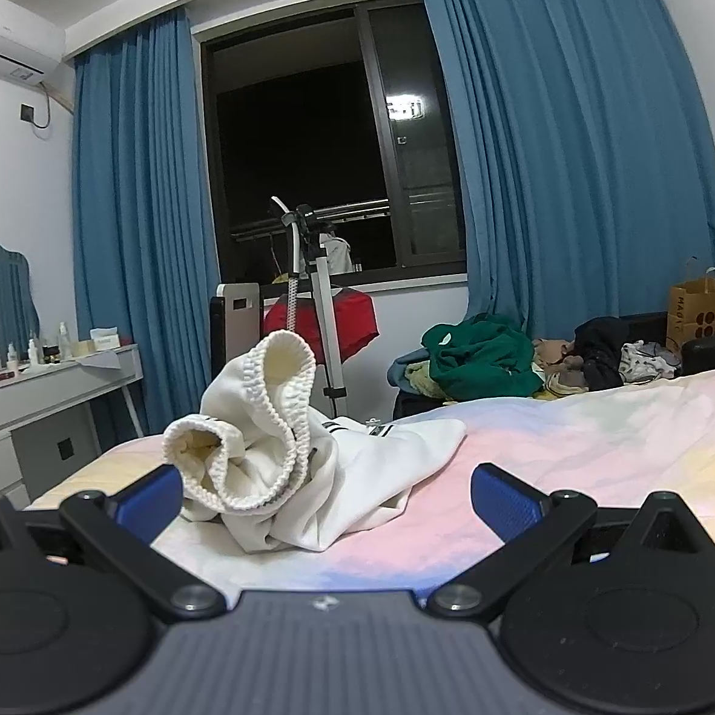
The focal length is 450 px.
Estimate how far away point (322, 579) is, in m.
0.40
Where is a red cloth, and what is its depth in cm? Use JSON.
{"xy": [355, 319], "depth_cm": 158.7}
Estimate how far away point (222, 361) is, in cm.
124.9
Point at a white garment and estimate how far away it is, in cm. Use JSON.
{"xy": [288, 476], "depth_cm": 43.0}
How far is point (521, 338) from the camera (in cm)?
157.7
